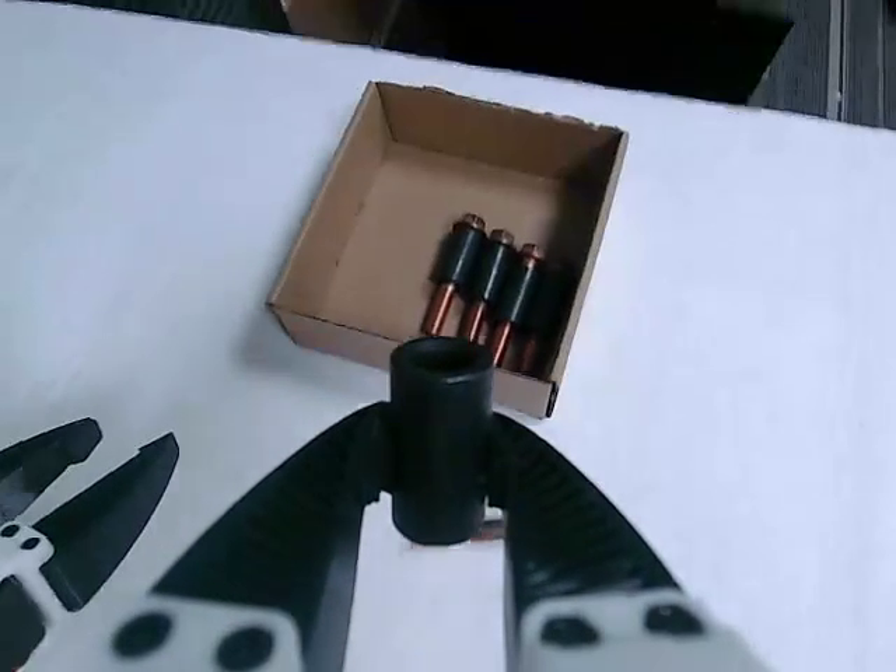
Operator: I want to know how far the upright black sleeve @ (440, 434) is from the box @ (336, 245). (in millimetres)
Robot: 262 mm
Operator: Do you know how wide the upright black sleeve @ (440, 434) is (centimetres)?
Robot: 2.1 cm
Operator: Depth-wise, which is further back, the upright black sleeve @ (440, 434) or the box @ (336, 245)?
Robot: The box
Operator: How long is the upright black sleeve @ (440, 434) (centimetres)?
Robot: 4.4 cm
